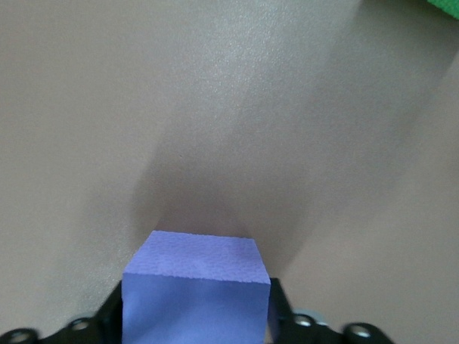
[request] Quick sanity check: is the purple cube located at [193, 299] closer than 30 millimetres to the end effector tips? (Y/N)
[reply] N
